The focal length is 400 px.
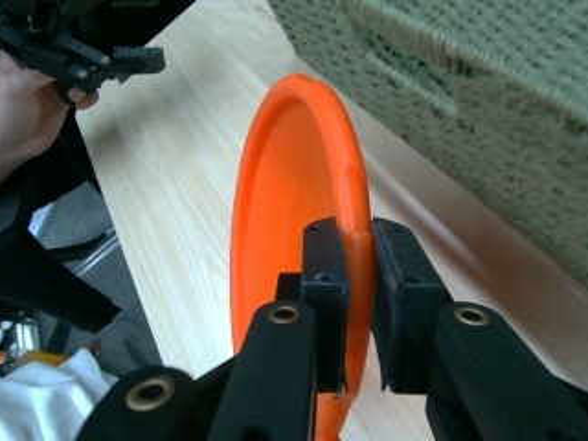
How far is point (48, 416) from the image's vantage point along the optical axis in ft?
1.175

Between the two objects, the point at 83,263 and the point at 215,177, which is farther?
the point at 83,263

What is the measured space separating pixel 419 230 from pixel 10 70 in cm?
37.6

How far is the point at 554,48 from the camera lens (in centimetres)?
26.9

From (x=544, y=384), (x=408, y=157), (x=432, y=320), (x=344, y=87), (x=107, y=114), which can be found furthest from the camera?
(x=107, y=114)

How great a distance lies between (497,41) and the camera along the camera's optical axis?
293 mm

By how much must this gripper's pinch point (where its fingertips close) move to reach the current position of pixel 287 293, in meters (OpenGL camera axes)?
(-0.016, -0.009, 0.025)

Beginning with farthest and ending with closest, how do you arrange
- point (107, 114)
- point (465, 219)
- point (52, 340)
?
point (52, 340), point (107, 114), point (465, 219)

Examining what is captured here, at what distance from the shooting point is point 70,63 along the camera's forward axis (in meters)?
0.342

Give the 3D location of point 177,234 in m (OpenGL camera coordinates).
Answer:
(-0.103, -0.012, -0.362)

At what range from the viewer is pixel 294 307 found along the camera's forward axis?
72mm

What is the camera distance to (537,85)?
13.8cm

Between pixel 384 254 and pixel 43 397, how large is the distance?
0.408m

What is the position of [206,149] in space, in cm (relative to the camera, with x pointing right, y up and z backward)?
(-8.4, 6.9, -39.4)

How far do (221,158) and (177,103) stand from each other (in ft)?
0.394

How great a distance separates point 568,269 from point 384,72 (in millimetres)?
153

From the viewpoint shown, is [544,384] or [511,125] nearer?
[544,384]

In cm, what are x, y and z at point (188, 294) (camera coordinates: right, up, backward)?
(-8.5, -6.0, -32.7)

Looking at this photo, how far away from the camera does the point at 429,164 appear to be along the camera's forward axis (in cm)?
27.9

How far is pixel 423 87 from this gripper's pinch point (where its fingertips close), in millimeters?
144

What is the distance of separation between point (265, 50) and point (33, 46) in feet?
0.675

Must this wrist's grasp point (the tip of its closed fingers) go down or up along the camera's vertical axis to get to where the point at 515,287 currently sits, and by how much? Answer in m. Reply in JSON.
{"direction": "down", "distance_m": 0.032}

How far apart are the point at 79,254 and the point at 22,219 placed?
1127mm

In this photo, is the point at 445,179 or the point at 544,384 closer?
the point at 544,384

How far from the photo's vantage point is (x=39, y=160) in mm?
470

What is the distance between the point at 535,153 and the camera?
16.1 cm

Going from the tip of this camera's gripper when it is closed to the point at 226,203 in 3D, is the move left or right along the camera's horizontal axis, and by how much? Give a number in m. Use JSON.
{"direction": "left", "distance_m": 0.072}
